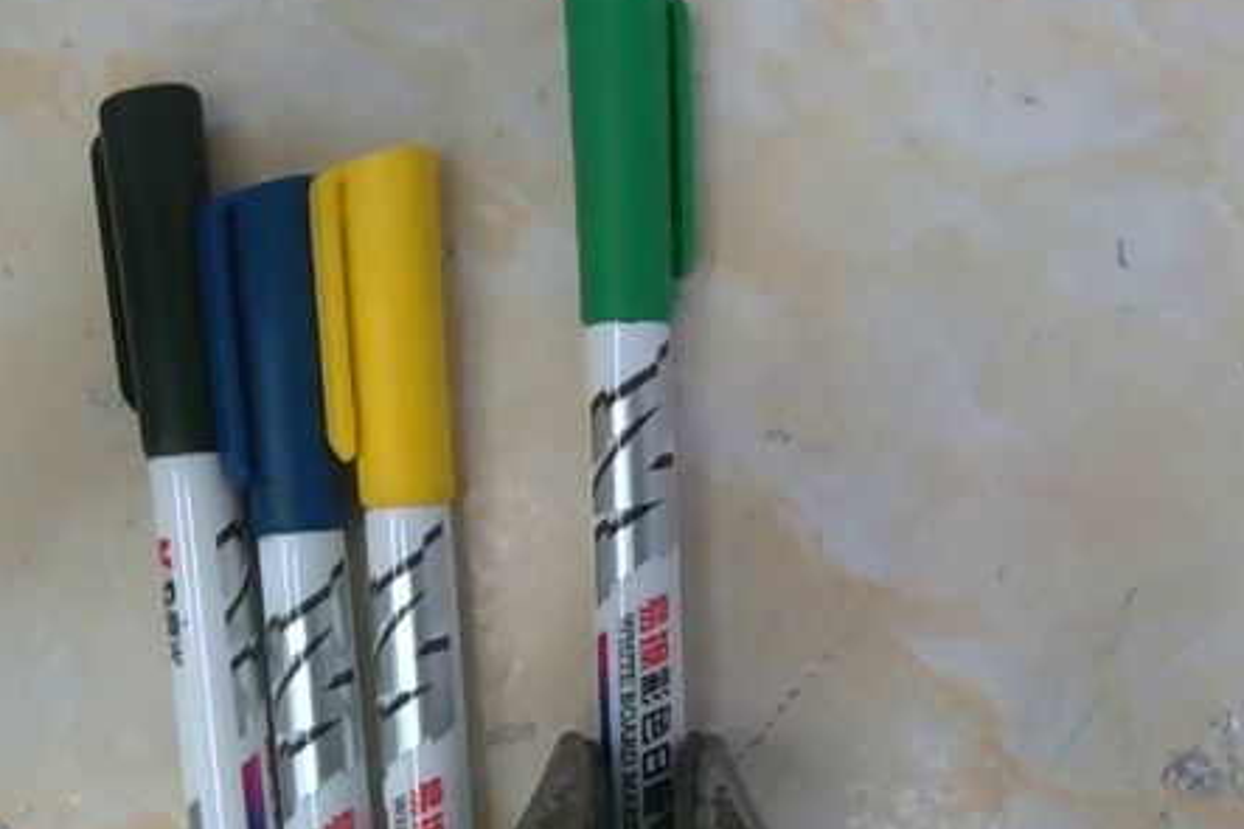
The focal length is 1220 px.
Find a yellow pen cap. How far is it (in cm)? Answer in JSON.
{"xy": [369, 200], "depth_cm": 13.6}
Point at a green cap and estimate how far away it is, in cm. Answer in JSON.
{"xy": [624, 12], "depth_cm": 13.5}
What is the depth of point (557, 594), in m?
0.150
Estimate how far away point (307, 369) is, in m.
0.139
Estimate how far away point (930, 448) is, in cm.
15.0
